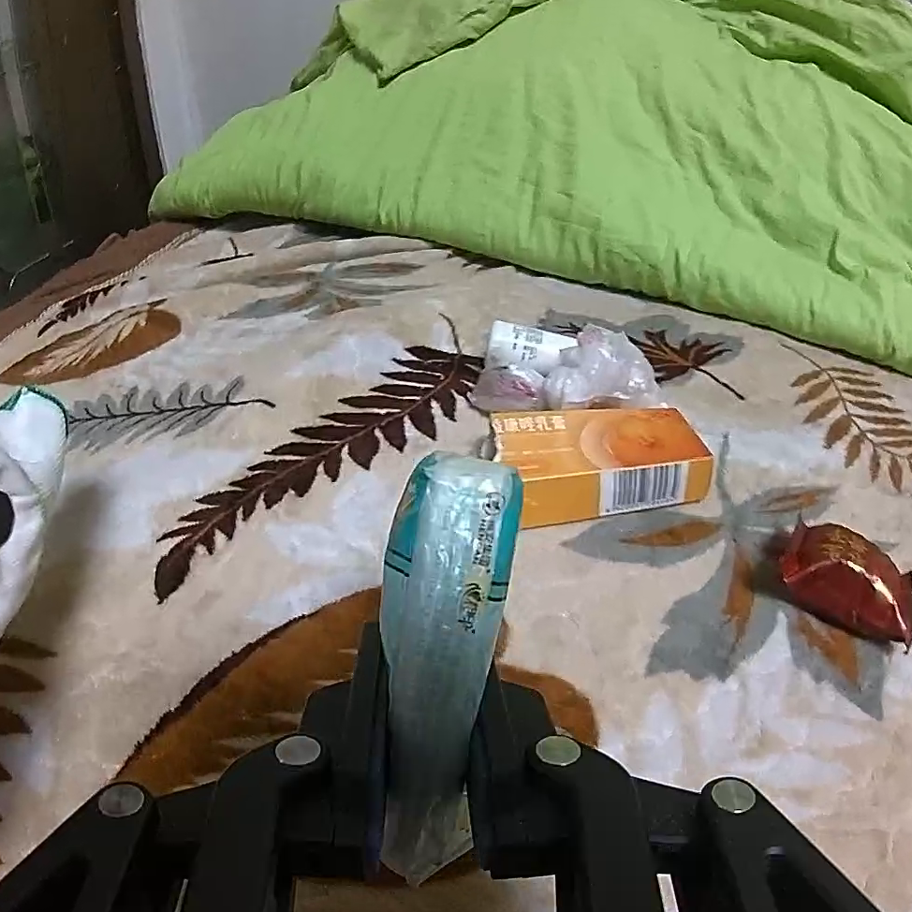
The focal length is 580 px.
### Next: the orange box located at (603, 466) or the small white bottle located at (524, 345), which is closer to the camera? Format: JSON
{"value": "orange box"}

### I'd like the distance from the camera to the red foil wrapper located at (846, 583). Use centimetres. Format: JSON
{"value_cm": 17.6}

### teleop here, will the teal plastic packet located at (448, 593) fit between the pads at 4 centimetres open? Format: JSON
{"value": true}

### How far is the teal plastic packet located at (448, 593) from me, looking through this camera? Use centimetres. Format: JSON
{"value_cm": 8.7}

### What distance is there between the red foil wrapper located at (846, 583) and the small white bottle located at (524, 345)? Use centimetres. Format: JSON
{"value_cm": 19.9}

